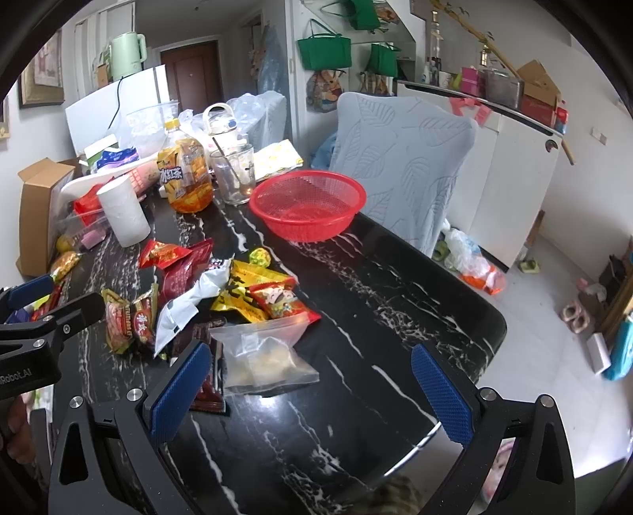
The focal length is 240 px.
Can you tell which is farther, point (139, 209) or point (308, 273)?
point (139, 209)

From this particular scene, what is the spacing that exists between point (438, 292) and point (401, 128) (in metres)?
0.493

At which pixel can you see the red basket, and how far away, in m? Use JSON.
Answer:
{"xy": [309, 204], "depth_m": 0.439}

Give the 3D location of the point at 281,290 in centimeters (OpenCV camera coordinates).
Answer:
(-3.0, 2.0, 24.4)

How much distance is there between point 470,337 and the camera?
233mm

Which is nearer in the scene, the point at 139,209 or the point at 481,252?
the point at 139,209

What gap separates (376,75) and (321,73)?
2.230 feet

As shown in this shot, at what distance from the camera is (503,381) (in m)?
0.795

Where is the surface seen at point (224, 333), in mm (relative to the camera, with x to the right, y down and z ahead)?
(-76, 55, 198)

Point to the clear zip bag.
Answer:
[265, 356]

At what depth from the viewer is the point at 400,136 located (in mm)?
552

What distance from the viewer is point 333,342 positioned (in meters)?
0.245

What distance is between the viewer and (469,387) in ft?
0.218

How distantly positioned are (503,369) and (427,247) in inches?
34.59

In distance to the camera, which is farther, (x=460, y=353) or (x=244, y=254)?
(x=244, y=254)

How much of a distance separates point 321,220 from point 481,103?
1.423 meters

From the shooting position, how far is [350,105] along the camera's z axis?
0.612 metres

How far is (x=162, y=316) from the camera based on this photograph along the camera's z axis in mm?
214

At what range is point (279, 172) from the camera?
537 millimetres
